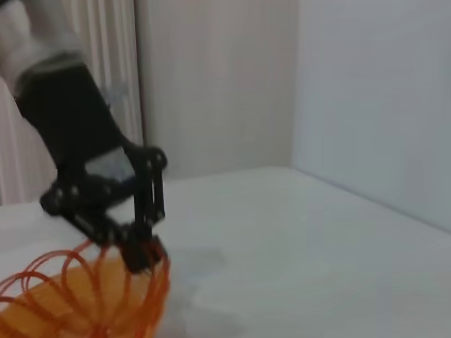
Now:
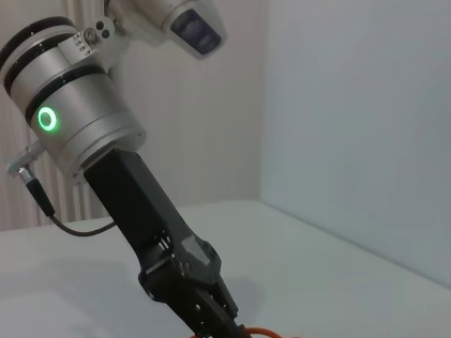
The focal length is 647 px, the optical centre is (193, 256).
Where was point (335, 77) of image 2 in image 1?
[369, 40]
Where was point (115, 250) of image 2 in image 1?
hidden
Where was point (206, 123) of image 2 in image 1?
[235, 93]
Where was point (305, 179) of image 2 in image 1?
[338, 144]
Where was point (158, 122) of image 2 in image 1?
[186, 94]
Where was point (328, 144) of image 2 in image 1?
[361, 108]
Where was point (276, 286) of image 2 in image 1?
[311, 248]
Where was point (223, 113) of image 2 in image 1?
[253, 83]
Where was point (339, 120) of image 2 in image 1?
[372, 83]
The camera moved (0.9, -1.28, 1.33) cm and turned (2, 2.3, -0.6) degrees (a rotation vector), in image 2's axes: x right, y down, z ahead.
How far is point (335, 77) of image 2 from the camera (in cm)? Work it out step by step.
Same point in image 1: (369, 40)
Lens distortion: small
With the camera's turn undone = (369, 40) rotated by (-2, -2.3, 0.6) degrees = (342, 69)
Disparity in y = 69 - 77 = -8 px, too small to triangulate
Estimated depth ≈ 74.2 cm
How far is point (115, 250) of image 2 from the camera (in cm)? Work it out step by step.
Same point in image 1: hidden, so can't triangulate
Estimated depth ≈ 72.2 cm
